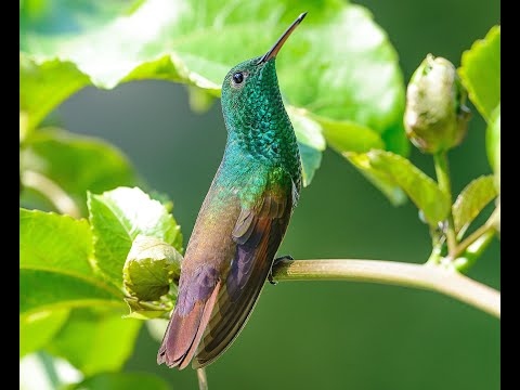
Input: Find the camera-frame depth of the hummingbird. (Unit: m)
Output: 0.316 metres.
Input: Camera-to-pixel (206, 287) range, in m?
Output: 0.308 metres.
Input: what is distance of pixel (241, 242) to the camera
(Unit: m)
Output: 0.314 metres.
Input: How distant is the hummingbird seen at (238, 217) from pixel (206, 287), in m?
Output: 0.021 metres.
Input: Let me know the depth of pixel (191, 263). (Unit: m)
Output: 0.310 metres.
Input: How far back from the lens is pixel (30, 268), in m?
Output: 0.348 metres.
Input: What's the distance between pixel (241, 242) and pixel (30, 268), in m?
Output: 0.069 metres.
